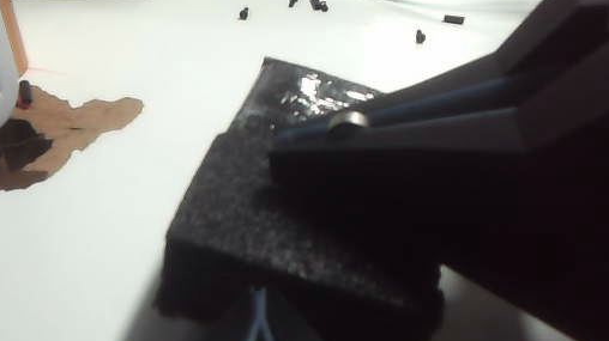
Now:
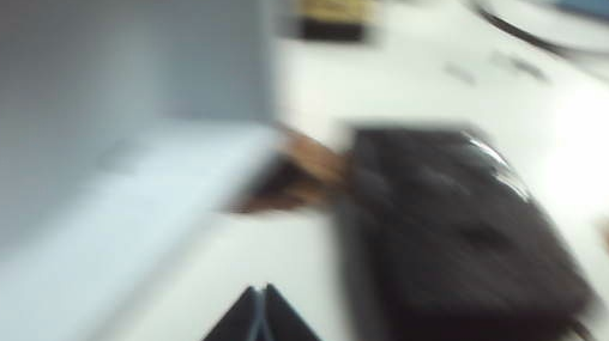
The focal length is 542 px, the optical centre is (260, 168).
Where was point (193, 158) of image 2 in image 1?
out of view
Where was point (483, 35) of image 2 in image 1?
out of view
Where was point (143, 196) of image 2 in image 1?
out of view
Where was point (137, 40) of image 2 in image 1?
out of view
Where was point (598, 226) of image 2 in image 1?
hidden
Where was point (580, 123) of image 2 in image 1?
[370, 55]
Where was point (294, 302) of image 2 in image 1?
[8, 300]
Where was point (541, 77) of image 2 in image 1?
[334, 12]
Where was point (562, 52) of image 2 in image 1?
out of view
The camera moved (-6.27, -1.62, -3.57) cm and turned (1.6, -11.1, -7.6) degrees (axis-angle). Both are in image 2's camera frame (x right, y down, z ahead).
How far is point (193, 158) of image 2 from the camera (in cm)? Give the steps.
Match in image 1: out of view, so can't triangulate
Depth ≈ 26.5 cm
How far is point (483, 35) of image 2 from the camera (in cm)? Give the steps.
Match in image 1: out of view, so can't triangulate
Depth ≈ 40.4 cm
